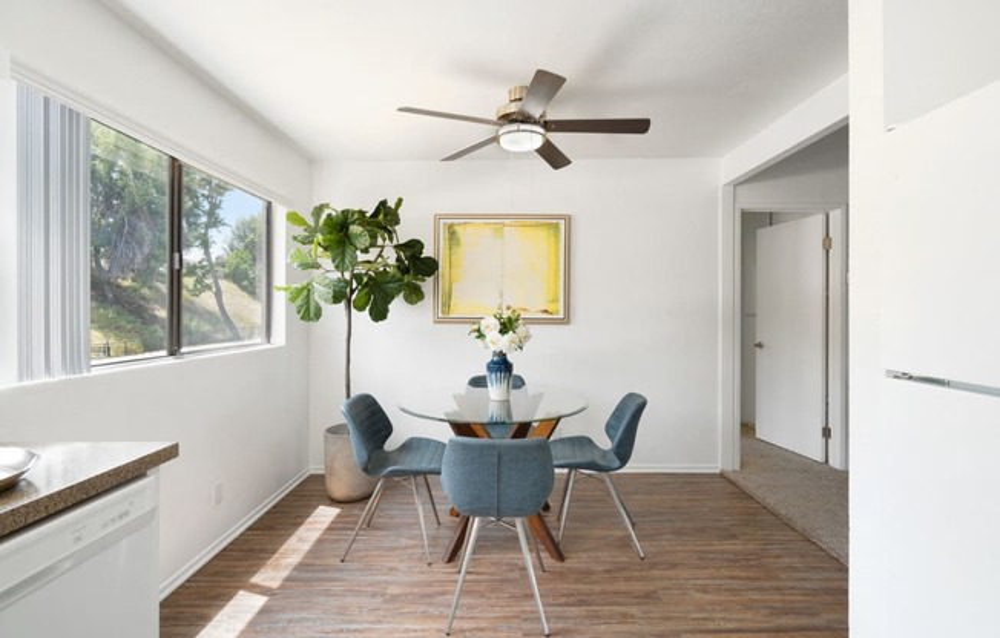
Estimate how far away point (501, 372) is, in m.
2.555
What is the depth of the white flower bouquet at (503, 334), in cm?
251.4
